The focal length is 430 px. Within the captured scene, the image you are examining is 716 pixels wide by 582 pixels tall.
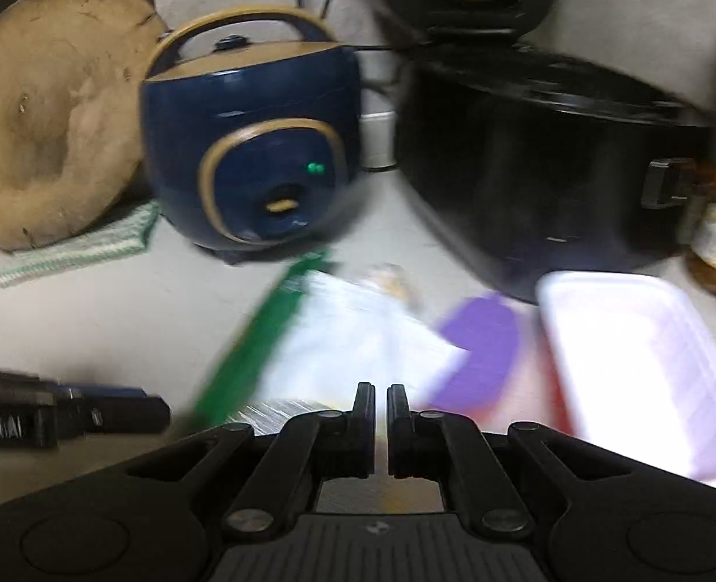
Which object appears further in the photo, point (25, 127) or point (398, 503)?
point (25, 127)

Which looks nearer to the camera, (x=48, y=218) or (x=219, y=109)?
(x=219, y=109)

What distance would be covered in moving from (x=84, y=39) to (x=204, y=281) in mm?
335

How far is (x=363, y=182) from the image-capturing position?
0.541 m

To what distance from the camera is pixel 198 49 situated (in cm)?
37.8

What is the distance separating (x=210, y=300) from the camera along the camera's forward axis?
1.222 feet

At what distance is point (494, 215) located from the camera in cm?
30.8

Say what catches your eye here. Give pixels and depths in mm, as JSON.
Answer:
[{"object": "navy rice cooker", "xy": [257, 138], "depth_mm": 306}, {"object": "green striped cloth", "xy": [83, 248], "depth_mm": 434}, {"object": "purple scrap", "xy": [480, 349], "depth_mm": 268}, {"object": "round wooden board", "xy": [43, 114], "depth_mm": 390}, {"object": "white plastic tray", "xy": [650, 358], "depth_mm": 283}, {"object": "larger black cooker", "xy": [535, 172], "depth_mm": 267}]

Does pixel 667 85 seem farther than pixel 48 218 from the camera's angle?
No

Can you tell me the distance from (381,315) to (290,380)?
0.073 m

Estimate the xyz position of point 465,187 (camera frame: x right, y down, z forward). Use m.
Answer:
(0.085, -0.083, 0.331)

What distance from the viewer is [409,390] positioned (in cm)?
24.8

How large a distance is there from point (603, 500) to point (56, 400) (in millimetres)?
168

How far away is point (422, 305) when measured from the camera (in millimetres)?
353

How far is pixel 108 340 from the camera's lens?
33.9cm

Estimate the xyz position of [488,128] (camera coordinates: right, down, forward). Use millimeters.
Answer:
(93, -116, 283)

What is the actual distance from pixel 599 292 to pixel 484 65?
0.768ft

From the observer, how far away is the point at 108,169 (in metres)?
0.433
